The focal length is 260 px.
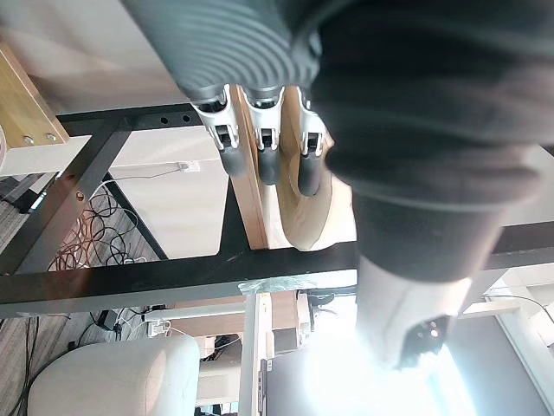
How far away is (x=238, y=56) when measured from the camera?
0.063 metres

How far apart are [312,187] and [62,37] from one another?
349mm

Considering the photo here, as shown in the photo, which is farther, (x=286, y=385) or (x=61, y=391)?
(x=286, y=385)

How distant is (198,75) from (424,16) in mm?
57

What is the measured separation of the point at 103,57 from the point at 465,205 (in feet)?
1.299

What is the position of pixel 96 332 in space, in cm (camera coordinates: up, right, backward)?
(-45.4, -74.2, -101.3)

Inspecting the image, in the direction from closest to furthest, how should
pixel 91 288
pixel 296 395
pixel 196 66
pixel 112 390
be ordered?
1. pixel 196 66
2. pixel 91 288
3. pixel 112 390
4. pixel 296 395

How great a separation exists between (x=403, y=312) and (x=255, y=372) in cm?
89.5

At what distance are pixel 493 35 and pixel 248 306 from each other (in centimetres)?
101.9

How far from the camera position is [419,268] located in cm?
5.4

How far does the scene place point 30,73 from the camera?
0.309m

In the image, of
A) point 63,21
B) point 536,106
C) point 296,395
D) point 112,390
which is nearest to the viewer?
point 536,106

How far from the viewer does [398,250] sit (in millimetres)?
55

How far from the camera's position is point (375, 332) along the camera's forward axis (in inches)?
2.67

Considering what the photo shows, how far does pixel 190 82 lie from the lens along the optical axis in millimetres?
76

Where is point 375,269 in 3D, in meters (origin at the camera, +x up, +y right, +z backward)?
(-0.013, 0.021, -0.061)

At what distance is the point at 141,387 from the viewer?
0.727 meters

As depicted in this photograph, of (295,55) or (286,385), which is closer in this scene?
(295,55)

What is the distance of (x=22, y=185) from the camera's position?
76.0cm

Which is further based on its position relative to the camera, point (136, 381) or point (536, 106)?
point (136, 381)

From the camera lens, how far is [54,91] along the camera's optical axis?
0.326 meters

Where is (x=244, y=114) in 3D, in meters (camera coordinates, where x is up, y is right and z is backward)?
(0.052, -0.022, -0.135)

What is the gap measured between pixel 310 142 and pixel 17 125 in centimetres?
39.4
